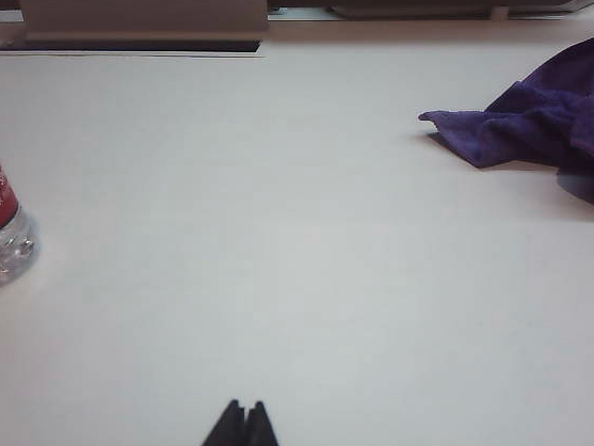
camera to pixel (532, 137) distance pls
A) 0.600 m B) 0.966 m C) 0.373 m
C
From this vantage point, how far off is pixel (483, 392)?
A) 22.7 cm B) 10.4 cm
A
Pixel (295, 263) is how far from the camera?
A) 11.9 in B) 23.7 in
A
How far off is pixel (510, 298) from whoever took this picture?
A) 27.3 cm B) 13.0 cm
A
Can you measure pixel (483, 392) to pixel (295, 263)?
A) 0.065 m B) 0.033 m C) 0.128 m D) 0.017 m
C
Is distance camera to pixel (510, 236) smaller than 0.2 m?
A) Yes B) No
B
